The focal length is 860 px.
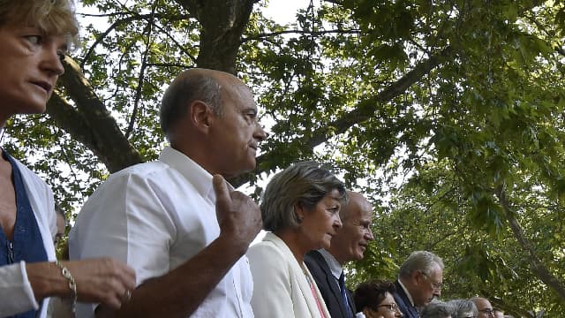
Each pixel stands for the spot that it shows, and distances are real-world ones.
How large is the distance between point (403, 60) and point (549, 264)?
1073 cm

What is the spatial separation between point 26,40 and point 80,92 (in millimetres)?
7093

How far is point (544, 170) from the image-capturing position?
9.49 m

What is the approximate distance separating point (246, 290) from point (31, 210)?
3.06 feet

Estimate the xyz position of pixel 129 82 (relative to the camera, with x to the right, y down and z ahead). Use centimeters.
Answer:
(-241, -120, 1354)

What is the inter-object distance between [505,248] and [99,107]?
1298 centimetres

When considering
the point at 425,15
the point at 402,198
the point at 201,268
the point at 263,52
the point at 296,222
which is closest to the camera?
the point at 201,268

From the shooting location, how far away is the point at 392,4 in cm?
789

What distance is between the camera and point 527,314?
19.4 metres

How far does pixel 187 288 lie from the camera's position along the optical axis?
2.37 metres

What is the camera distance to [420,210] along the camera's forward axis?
19312 millimetres

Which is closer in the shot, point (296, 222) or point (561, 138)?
point (296, 222)

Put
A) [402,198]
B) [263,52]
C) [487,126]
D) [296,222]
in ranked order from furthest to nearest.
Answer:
[402,198] > [263,52] > [487,126] > [296,222]

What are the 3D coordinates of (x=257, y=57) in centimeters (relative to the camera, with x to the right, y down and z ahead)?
(-35, -139, 1184)

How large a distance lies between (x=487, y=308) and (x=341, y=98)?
3.52 meters

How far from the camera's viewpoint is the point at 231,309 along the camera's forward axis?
8.79ft

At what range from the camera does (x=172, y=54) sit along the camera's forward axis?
48.0ft

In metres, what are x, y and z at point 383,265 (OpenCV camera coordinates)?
(1.31, 1.38, 11.12)

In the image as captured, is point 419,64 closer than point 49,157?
Yes

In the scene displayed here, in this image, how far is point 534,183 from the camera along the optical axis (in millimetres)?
17312

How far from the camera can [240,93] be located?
3227 mm

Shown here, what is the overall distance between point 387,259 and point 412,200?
820 centimetres

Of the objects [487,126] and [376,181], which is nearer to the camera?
[487,126]
